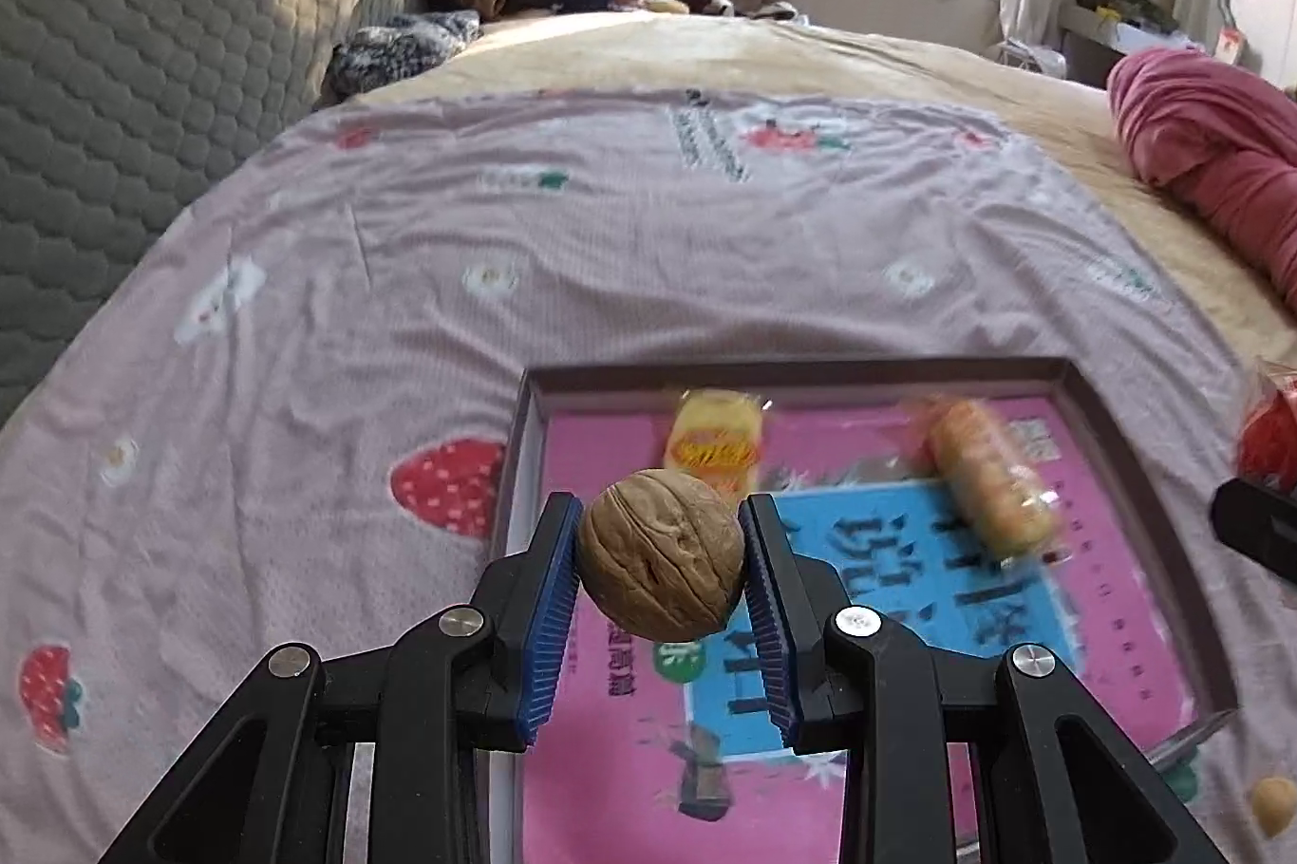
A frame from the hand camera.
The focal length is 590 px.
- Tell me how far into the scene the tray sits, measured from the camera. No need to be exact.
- Around 11 inches.
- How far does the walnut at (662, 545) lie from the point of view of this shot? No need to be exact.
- That's 4 inches.
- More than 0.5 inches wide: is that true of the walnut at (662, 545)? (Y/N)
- Y
